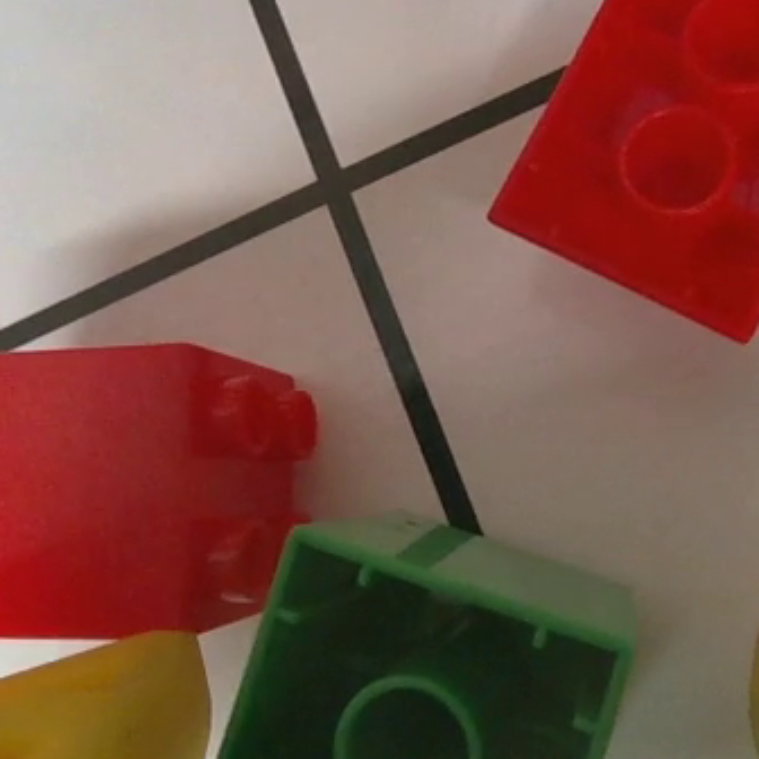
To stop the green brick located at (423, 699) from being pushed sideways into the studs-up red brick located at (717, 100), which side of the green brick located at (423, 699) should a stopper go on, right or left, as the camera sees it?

right

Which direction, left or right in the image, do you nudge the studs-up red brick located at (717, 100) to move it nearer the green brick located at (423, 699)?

left

